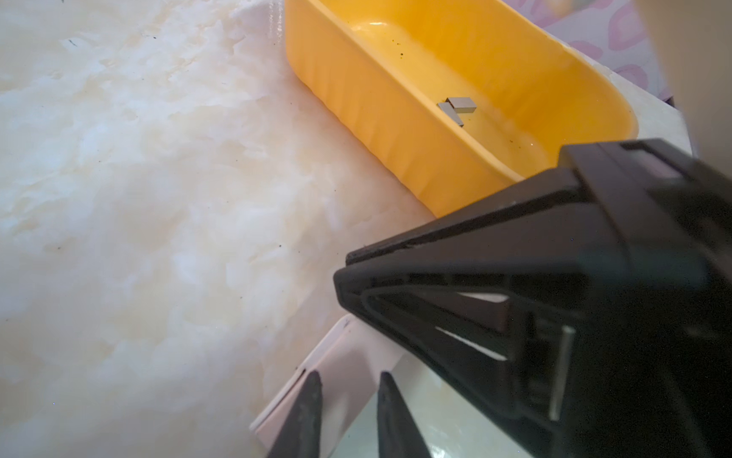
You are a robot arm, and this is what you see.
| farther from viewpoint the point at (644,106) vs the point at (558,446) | The point at (644,106) |
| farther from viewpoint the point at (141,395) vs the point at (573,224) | The point at (141,395) |
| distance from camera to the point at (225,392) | 0.118 m |
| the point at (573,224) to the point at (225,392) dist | 0.135 m |
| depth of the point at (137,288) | 0.125 m |
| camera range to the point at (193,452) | 0.107 m |
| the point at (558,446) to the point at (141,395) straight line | 0.143 m |
